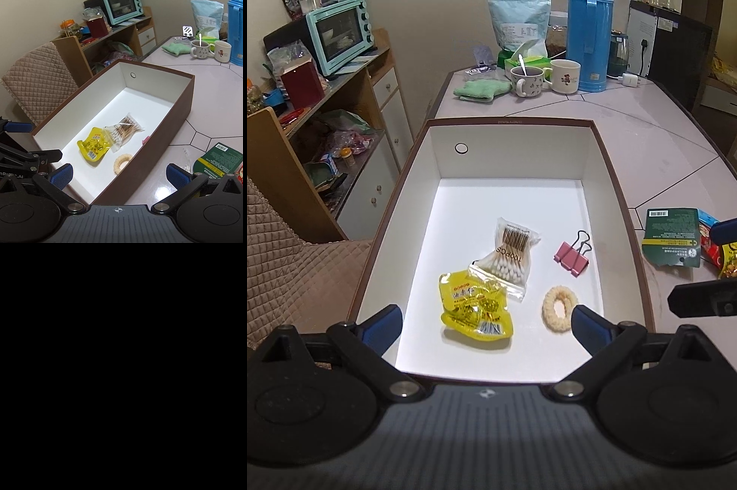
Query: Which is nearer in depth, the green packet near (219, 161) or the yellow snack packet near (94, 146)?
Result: The green packet
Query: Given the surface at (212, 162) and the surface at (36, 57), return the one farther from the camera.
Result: The surface at (36, 57)
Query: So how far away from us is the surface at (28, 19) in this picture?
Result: 710 mm
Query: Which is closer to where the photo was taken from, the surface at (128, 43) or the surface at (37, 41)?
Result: The surface at (37, 41)
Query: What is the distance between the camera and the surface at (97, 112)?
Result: 448 mm
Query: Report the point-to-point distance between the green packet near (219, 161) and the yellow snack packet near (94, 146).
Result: 295 mm
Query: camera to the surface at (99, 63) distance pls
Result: 1080 mm
